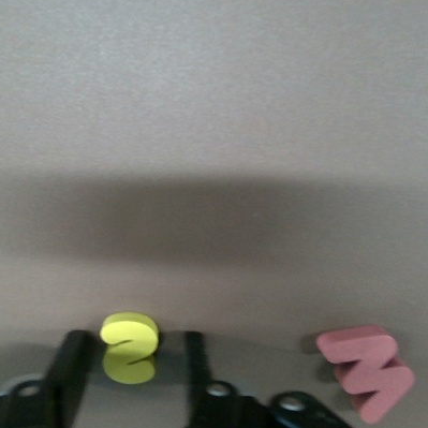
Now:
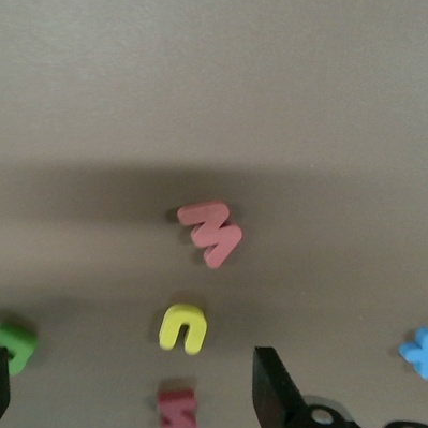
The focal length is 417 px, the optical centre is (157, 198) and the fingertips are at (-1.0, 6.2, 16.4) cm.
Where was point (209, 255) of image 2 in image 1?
[367, 408]
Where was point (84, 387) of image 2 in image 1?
out of view
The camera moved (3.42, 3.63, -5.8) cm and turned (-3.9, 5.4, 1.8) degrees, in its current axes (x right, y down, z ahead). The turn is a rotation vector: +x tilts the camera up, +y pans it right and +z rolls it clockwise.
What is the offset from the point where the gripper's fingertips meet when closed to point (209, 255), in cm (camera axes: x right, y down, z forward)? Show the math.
Same point in image 1: (367, 408)
Lens distortion: small
Corrected for the turn = (367, 408) rotated by (3.9, -5.4, -1.8) degrees = (320, 360)
Disparity in x = 320 − 209 = 111 px
Pixels from centre = 320 − 157 = 163 px
Depth = (focal length × move right − pixels from centre × move ahead) ÷ disparity = (417 × 3.42 − 163 × (-5.8)) ÷ 111 = (1426.14 − (-945.4)) ÷ 111 = 2371.54 ÷ 111 = 21.4 cm
Right of the camera = (x − centre x) × depth ÷ focal length = (209 − 157) × 21.4 ÷ 417 = 2.7 cm
Down from the camera = (y − centre y) × depth ÷ focal length = (255 − 198) × 21.4 ÷ 417 = 2.9 cm
From the fingertips = (right, down, depth) − fingertips = (2.7, 2.9, 21.4) − (-1.0, 6.2, 16.4) = (3.7, -3.3, 5.0) cm
If I closed now, would that point be between the fingertips? no
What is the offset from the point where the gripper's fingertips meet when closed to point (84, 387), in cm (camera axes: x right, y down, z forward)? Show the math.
Same point in image 1: out of view, so can't triangulate
Depth ≈ 23.6 cm
Right of the camera = (x − centre x) × depth ÷ focal length = (84 − 157) × 23.6 ÷ 417 = -4.1 cm
Down from the camera = (y − centre y) × depth ÷ focal length = (387 − 198) × 23.6 ÷ 417 = 10.7 cm
From the fingertips = (right, down, depth) − fingertips = (-4.1, 10.7, 23.6) − (-1.0, 6.2, 16.4) = (-3.1, 4.5, 7.2) cm
If I closed now, would that point be between the fingertips? no
